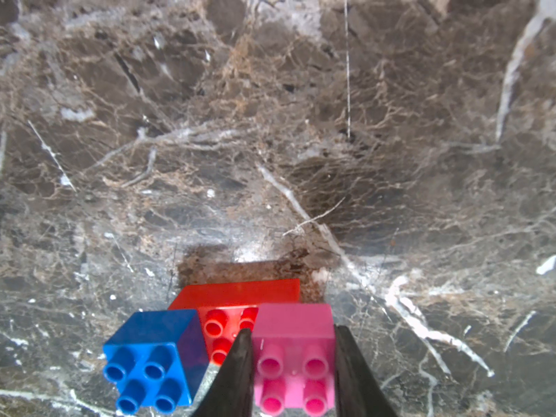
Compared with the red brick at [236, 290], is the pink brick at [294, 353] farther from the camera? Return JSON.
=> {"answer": false}
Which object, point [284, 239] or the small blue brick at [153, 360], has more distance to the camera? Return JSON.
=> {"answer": "point [284, 239]"}
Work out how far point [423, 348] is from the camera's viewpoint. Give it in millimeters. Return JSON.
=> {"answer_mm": 129}
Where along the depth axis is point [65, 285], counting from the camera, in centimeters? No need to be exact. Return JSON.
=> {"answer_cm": 14}
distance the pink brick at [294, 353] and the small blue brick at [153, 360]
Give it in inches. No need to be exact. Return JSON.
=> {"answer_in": 2}
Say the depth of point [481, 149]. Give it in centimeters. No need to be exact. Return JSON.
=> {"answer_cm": 10}
